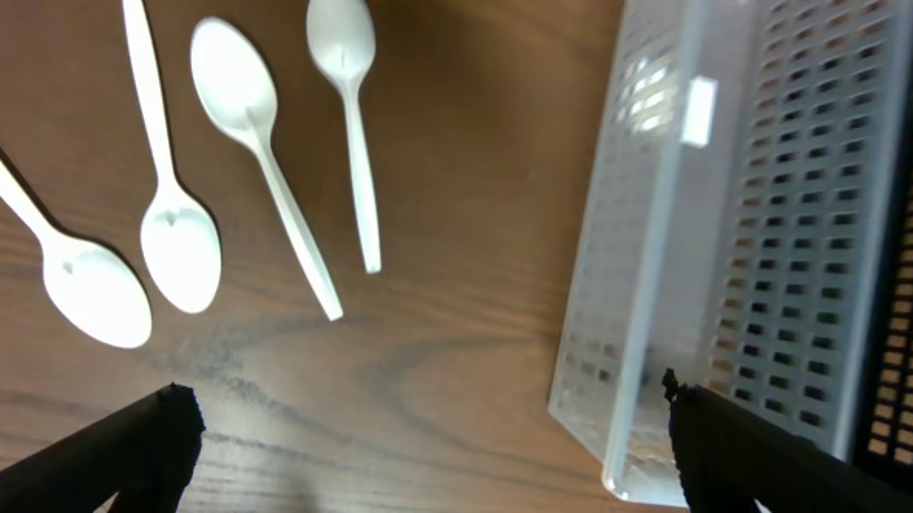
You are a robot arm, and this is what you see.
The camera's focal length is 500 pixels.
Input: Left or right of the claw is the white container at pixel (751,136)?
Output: right
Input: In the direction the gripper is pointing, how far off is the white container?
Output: 253 mm
